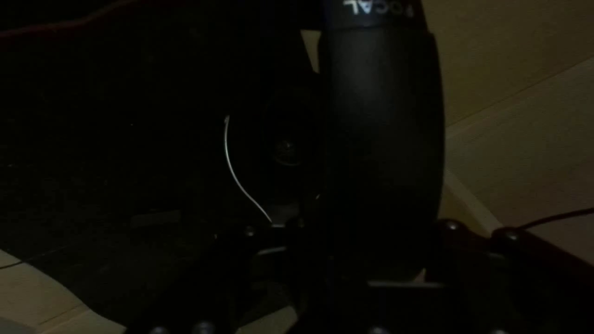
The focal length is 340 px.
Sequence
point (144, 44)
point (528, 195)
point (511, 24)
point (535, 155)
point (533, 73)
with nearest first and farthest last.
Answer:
point (144, 44) → point (511, 24) → point (533, 73) → point (535, 155) → point (528, 195)

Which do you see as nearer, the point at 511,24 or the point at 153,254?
the point at 511,24

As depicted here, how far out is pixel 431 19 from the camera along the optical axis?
1.129ft

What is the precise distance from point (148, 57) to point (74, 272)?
1.038 feet

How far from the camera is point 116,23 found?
0.27 m

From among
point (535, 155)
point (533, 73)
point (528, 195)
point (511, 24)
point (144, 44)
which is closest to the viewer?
point (144, 44)

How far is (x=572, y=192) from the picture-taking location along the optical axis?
2.002 ft

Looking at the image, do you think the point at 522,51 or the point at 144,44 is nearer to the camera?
the point at 144,44

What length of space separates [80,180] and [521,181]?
2.110ft

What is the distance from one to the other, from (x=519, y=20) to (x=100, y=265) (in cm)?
58.1

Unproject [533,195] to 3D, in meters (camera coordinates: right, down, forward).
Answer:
(0.420, 0.048, 0.606)

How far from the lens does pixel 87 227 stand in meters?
0.40

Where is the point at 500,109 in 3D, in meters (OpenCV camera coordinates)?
(0.270, -0.079, 0.454)

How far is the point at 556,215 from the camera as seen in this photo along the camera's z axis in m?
0.57

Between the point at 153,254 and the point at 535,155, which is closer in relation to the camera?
the point at 153,254

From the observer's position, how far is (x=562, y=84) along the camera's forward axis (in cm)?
45.2

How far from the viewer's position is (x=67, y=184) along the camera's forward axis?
0.35 m

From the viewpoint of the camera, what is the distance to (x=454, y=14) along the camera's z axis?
1.139ft

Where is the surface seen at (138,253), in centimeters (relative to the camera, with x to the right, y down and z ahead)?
(-20.8, 11.1, 44.8)

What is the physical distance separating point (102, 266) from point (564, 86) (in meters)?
0.66

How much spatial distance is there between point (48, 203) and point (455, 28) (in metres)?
0.47

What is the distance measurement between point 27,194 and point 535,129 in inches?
25.38

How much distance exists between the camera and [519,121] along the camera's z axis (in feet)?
1.56
